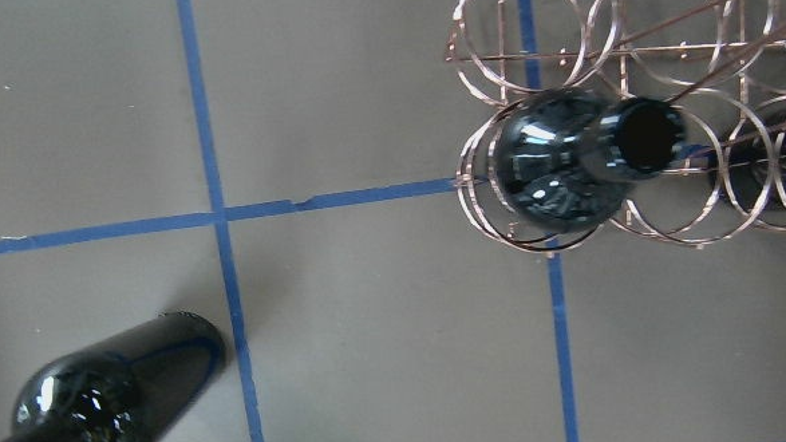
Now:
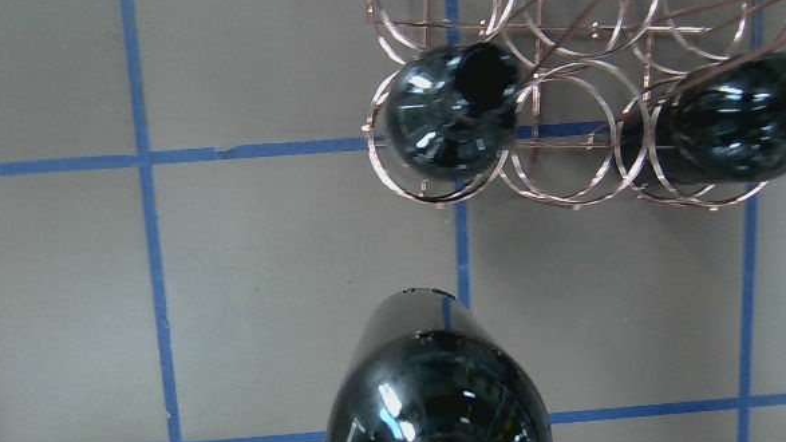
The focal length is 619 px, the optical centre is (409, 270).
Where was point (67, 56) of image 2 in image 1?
[139, 118]
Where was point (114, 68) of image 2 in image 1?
[187, 127]
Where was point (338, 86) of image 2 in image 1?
[417, 128]
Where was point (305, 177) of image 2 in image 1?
[388, 224]
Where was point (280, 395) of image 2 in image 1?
out of view
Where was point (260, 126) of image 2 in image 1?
[338, 175]
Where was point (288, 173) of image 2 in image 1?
[369, 222]
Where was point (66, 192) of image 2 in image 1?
[143, 256]
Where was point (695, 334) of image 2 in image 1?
out of view
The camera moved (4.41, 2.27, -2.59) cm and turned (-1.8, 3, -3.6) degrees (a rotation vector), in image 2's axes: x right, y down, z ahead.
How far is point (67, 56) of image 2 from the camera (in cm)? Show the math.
Same point in image 1: (139, 118)
Lens distortion: small
Corrected for the turn = (139, 118) rotated by (1.8, -3, 3.6) degrees = (108, 75)
Shift in x = 108 - 67 = 41 px
Pixels from centre = 108 - 409 = -301 px
Depth = (focal length · move right - pixels from centre · move ahead) / shift = (619 · 4.41 - (-301) · (-2.59)) / 41 = (2729.79 - 779.59) / 41 = 1950.2 / 41 = 47.6 cm
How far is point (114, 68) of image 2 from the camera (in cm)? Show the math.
Same point in image 1: (187, 127)
Lens distortion: small
Corrected for the turn = (187, 127) rotated by (1.8, -3, 3.6) degrees = (158, 88)
Shift in x = 158 - 114 = 44 px
Pixels from centre = 158 - 409 = -251 px
Depth = (focal length · move right - pixels from centre · move ahead) / shift = (619 · 4.41 - (-251) · (-2.59)) / 44 = (2729.79 - 650.09) / 44 = 2079.7 / 44 = 47.3 cm
